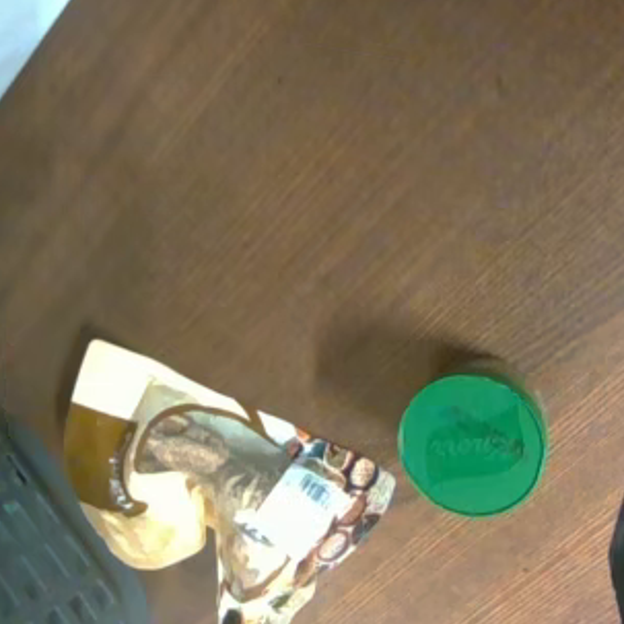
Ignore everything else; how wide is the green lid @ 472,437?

6 cm

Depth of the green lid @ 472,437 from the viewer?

31 cm

